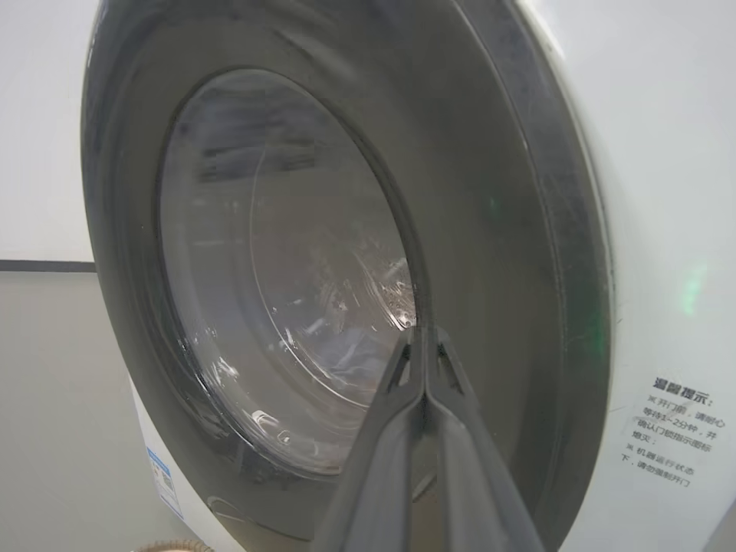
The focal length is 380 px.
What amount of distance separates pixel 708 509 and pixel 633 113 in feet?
0.494

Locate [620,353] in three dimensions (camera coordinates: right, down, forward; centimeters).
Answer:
(9.7, 3.0, 13.3)

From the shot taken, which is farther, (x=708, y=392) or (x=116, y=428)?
(x=116, y=428)

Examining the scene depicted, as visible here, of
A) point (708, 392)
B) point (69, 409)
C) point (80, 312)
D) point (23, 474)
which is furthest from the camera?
point (80, 312)

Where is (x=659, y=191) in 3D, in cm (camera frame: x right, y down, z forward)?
(9.8, -2.9, 11.5)

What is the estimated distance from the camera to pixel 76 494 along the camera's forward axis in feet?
2.066

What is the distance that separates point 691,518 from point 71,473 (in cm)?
85.4

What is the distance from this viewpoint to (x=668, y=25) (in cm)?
10.4

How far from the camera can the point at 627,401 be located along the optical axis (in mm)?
135

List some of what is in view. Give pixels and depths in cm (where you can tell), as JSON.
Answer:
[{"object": "clothes", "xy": [351, 356]}, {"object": "printed notice", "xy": [677, 432], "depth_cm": 12.6}, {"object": "door", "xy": [489, 231]}]

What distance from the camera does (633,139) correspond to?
4.59 inches

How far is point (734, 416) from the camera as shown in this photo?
11.4 cm

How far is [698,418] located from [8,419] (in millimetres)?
1052

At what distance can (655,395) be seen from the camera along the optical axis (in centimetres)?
12.9

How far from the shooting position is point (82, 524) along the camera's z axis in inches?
22.95

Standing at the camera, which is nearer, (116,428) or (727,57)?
(727,57)

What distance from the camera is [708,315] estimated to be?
4.46 inches

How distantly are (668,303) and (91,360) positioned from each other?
113.0 centimetres
